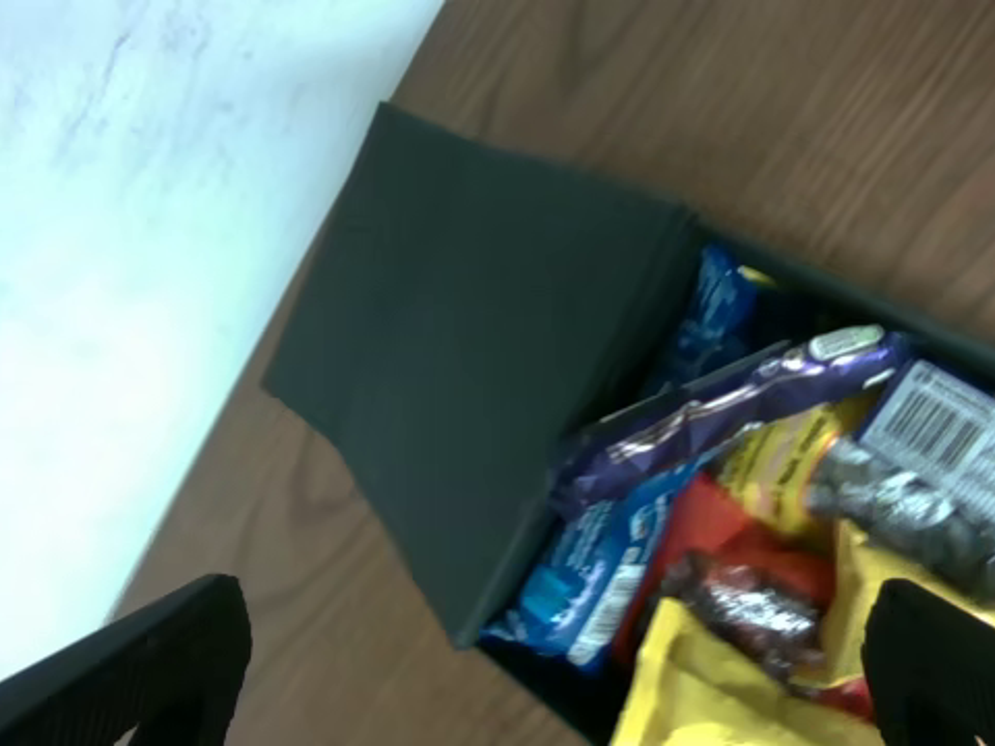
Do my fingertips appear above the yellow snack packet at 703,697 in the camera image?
yes
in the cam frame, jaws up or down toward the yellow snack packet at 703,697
down
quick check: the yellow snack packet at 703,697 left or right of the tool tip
right
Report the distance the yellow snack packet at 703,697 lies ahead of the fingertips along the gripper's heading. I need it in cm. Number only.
9.2
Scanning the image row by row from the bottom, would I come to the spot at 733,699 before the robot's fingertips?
yes
